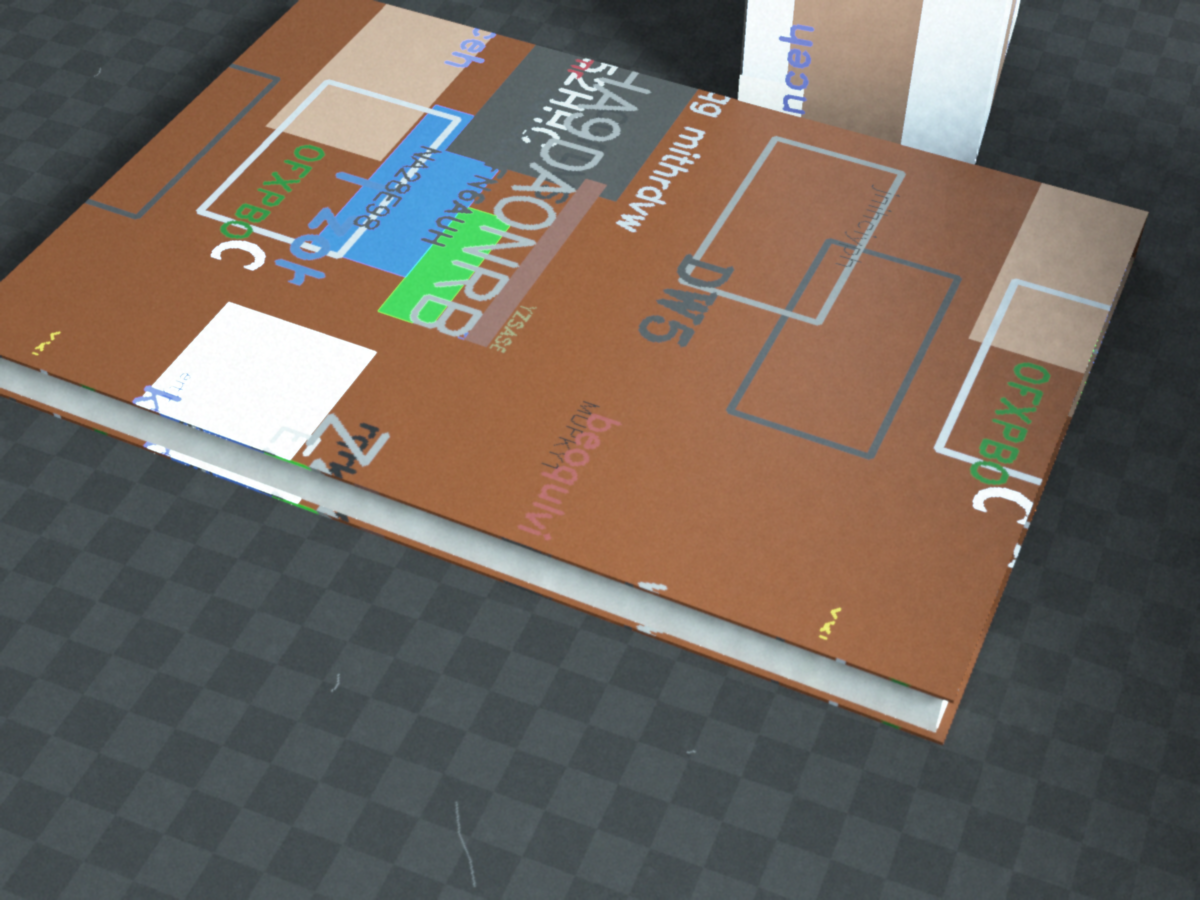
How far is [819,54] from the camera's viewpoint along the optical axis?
439 mm

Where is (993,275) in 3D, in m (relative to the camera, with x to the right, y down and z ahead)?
(0.088, -0.039, 0.398)

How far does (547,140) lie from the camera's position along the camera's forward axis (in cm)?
43.1

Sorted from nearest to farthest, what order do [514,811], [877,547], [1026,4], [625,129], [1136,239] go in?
[514,811]
[877,547]
[1136,239]
[625,129]
[1026,4]

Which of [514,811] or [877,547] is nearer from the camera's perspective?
[514,811]

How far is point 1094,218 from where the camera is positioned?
0.412 metres

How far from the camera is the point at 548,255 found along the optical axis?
1.317 feet

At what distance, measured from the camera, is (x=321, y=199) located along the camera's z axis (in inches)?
16.32

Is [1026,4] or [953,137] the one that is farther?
[1026,4]

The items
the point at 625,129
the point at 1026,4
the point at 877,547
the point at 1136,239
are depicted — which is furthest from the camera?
the point at 1026,4

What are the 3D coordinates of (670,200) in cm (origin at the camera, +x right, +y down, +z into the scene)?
(1.6, -5.8, 41.5)

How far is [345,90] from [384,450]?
0.412ft

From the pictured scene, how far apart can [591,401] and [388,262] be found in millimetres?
63

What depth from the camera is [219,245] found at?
403mm

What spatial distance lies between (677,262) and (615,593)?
91mm

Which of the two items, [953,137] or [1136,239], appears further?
[953,137]

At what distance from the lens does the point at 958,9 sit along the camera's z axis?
16.47 inches

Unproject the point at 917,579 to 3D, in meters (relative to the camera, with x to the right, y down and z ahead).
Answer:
(0.060, 0.025, 0.337)

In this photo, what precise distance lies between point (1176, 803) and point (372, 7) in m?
0.286

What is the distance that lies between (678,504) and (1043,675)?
0.253ft

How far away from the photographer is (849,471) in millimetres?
356

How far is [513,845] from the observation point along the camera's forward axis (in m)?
0.313

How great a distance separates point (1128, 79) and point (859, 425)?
169 millimetres
